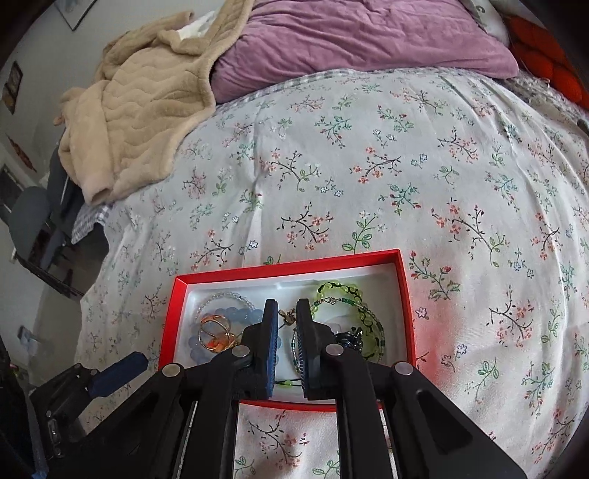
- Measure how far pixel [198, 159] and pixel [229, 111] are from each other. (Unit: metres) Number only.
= 0.139
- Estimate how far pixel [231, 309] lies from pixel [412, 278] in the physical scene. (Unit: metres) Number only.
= 0.158
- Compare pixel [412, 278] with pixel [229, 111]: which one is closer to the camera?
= pixel [412, 278]
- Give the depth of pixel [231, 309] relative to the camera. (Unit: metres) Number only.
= 0.170
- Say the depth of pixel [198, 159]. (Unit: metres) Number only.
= 0.368
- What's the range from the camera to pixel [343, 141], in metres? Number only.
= 0.270
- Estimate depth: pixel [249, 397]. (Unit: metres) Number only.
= 0.066
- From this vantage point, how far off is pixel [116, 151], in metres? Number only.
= 0.526
